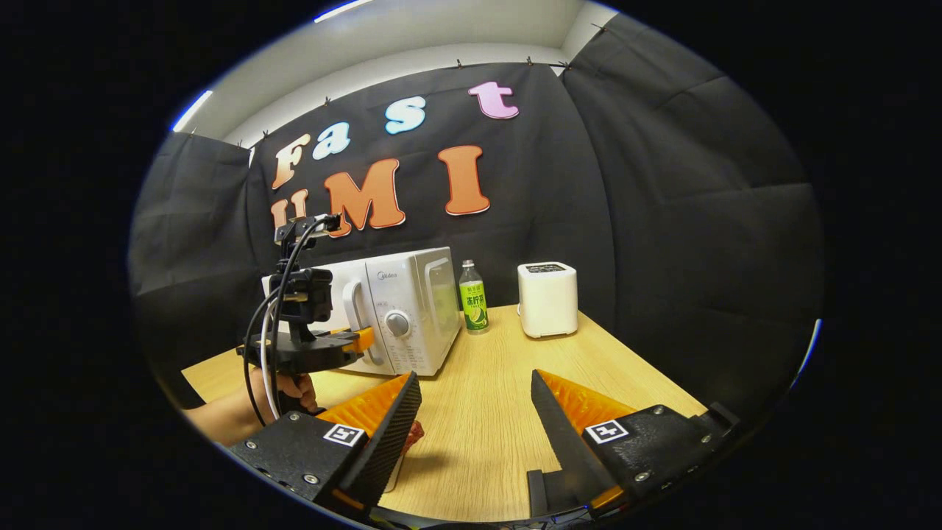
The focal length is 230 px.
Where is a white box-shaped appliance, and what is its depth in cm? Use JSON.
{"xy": [548, 298], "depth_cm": 45.5}
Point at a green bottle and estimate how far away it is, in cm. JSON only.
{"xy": [472, 298], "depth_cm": 57.3}
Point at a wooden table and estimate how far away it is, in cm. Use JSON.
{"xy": [486, 412], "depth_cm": 27.0}
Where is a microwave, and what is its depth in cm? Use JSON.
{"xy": [412, 294], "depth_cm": 34.9}
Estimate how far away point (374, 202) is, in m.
0.787
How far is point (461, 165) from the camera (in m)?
0.747
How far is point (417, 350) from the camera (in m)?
0.361
